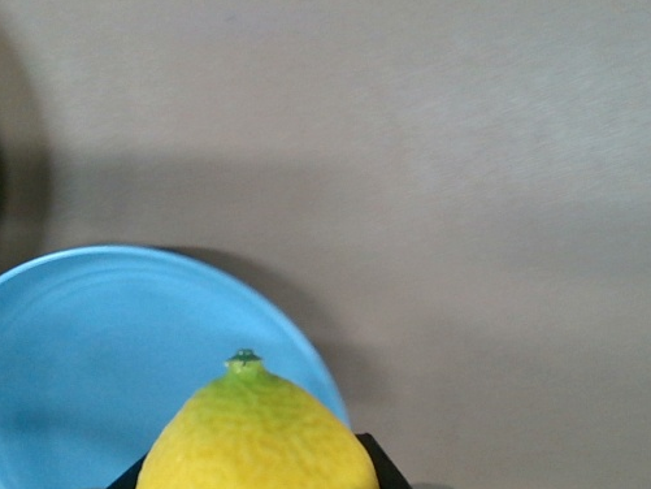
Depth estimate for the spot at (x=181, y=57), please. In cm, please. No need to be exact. 22 cm, roughly.
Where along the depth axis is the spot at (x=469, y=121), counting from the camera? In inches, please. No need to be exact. About 9 in.
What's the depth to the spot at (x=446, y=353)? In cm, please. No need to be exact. 24 cm.
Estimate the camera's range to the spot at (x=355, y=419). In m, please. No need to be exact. The spot at (x=355, y=419) sits about 0.24 m away.
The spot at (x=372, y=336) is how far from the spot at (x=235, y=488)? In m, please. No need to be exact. Somewhere around 0.15 m.
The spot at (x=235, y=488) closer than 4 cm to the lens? nope
